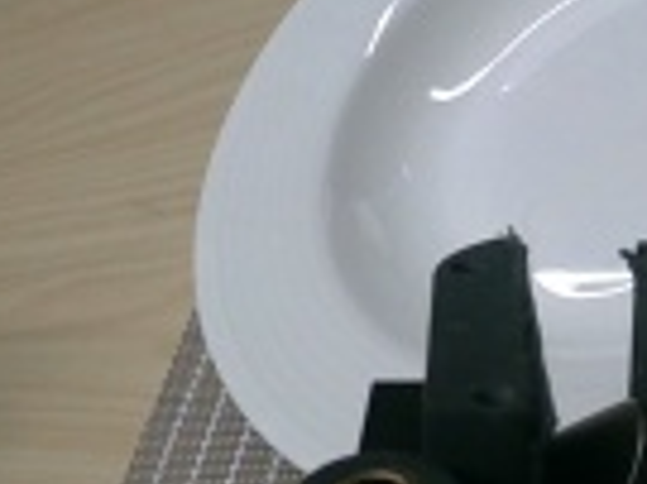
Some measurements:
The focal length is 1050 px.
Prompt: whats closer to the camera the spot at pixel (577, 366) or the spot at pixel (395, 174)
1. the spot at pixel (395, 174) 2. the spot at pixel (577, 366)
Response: 2. the spot at pixel (577, 366)

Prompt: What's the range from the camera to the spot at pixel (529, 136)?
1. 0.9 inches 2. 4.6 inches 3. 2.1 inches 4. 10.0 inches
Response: 4. 10.0 inches

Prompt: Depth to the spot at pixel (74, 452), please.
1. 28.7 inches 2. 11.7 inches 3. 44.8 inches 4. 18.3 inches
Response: 2. 11.7 inches

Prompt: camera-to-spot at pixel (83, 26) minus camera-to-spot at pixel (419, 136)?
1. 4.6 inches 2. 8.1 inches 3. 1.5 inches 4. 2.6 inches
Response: 2. 8.1 inches

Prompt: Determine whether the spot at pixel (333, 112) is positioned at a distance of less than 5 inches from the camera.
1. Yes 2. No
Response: 2. No

